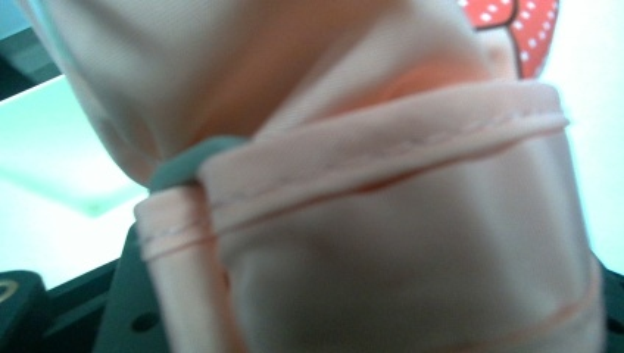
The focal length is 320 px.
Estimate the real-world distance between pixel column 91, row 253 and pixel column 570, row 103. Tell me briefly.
About 20.2 in, straight-line.
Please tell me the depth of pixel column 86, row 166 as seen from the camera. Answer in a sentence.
The camera is 12.9 in from pixel column 86, row 166.
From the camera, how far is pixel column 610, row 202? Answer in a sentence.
I'd say 11.6 in.
